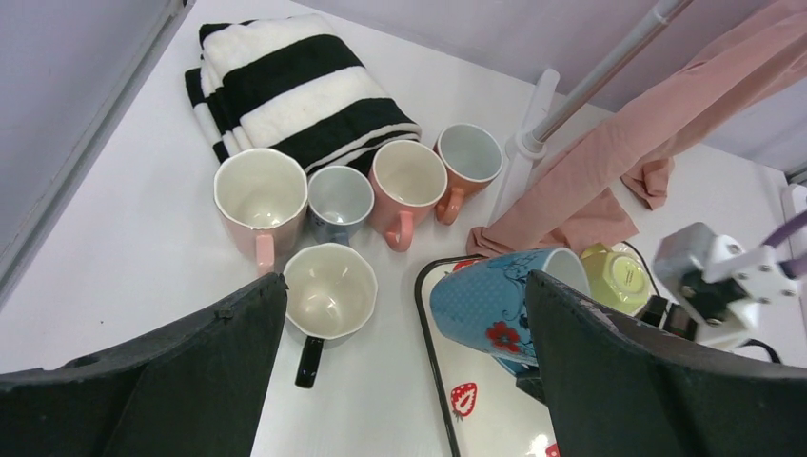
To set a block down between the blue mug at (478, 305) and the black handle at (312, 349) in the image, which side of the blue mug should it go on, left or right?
Left
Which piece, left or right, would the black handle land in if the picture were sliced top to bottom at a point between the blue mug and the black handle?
Left
